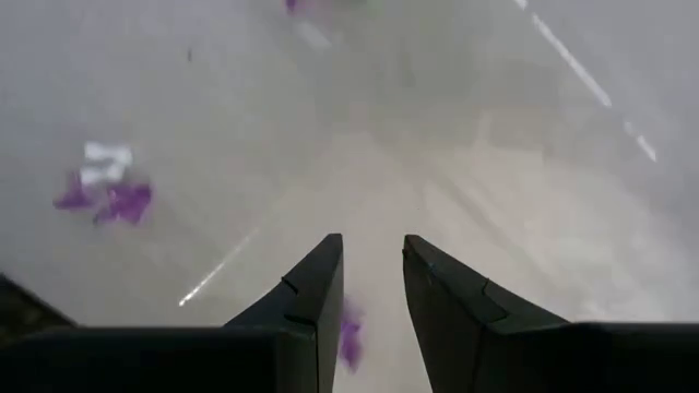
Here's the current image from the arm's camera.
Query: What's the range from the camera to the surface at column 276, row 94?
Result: 0.156 m
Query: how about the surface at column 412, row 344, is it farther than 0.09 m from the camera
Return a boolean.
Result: True
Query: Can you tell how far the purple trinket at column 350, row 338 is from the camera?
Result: 0.210 m
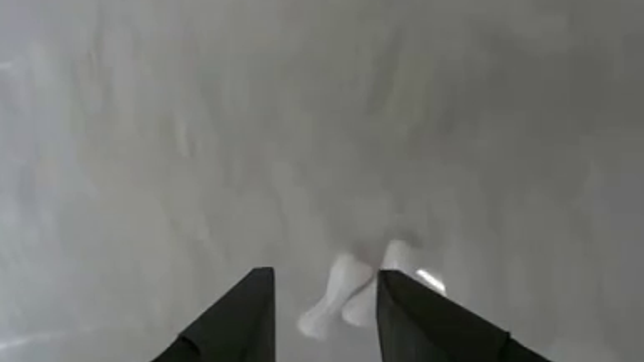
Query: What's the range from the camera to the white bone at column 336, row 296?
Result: 0.139 m
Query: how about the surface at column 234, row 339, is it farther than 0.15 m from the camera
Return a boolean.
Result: False
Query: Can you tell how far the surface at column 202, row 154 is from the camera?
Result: 0.126 m
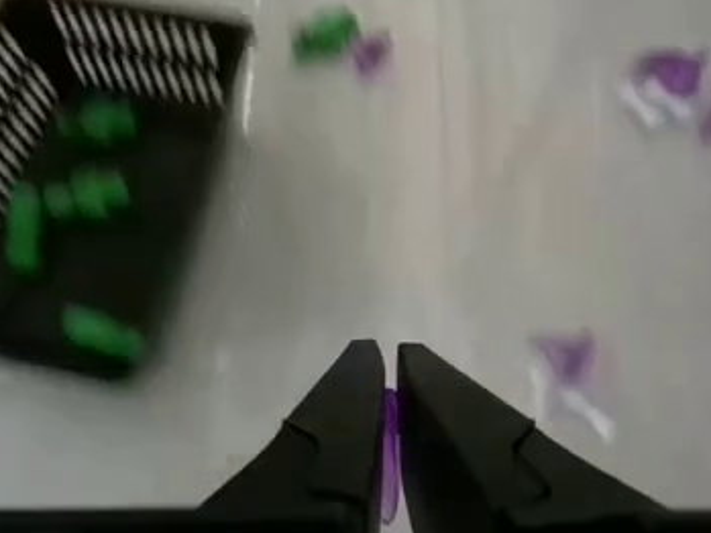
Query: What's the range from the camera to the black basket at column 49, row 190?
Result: 0.288 m
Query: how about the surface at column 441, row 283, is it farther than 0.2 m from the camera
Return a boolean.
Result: True
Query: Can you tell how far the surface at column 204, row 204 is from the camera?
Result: 0.294 m
